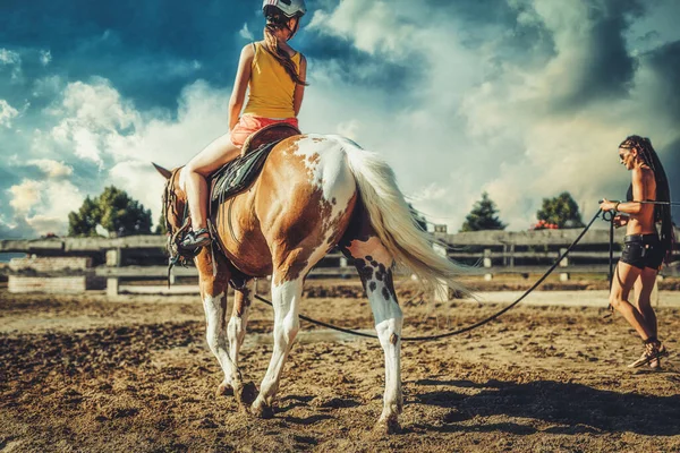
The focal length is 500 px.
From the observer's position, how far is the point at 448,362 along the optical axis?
4.62 m

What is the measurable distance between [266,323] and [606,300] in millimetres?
5974

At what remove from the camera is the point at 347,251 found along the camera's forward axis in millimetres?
3119

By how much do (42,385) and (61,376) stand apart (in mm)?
345

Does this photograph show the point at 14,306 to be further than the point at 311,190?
Yes

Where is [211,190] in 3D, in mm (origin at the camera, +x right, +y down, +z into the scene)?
(-924, -256, 3615)

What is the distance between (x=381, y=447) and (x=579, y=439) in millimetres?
1021

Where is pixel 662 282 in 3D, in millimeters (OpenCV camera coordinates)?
(7698, 1339, 12016)

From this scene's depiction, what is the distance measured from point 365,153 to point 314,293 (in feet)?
33.0

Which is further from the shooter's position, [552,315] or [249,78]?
[552,315]

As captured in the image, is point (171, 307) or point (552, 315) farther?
point (171, 307)

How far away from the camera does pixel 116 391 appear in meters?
3.74

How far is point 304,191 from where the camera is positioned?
9.24 feet

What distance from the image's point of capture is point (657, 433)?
2.66 m

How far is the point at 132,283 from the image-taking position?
69.6 ft

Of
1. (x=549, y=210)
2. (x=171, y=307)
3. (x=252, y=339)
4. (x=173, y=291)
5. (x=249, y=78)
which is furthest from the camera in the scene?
(x=549, y=210)

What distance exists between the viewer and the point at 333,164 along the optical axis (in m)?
2.87

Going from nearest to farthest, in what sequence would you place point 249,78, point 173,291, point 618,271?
point 249,78
point 618,271
point 173,291

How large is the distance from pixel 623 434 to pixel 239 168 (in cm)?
267

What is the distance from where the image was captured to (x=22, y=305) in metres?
11.2

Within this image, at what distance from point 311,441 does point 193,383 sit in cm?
171

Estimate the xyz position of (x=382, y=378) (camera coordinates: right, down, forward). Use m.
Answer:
(0.33, 1.19, 3.93)

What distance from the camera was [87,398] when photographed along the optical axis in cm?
355
